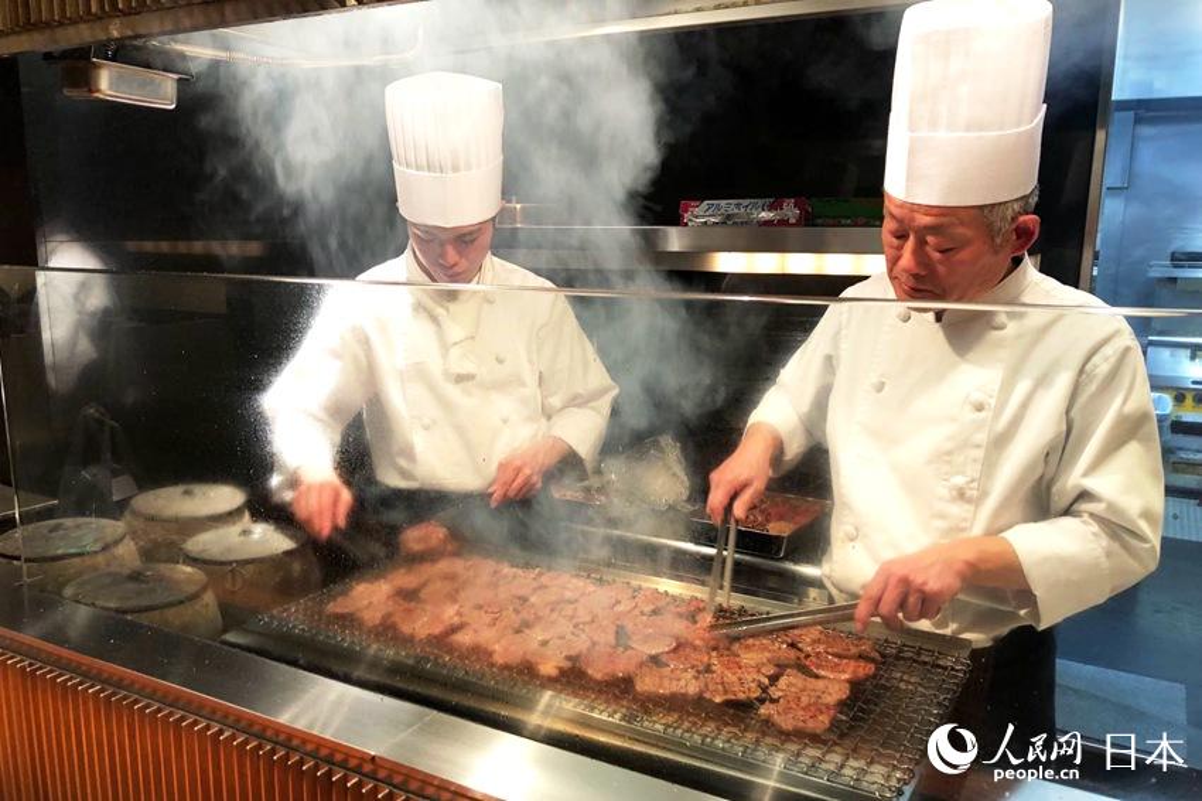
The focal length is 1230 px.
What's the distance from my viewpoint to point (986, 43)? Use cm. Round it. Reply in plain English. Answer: Seen from the camera, point (986, 43) lies at a depth of 167 cm.
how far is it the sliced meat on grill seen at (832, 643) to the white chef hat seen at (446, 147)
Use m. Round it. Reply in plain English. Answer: The sliced meat on grill seen at (832, 643) and the white chef hat seen at (446, 147) sit about 1.18 m from each other.
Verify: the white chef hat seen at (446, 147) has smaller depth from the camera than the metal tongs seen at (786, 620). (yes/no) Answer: No.
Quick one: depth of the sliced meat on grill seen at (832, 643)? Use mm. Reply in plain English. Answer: The z-distance from the camera to the sliced meat on grill seen at (832, 643) is 1551 mm.
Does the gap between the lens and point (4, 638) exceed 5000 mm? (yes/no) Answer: No.
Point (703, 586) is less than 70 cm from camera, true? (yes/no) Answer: No.
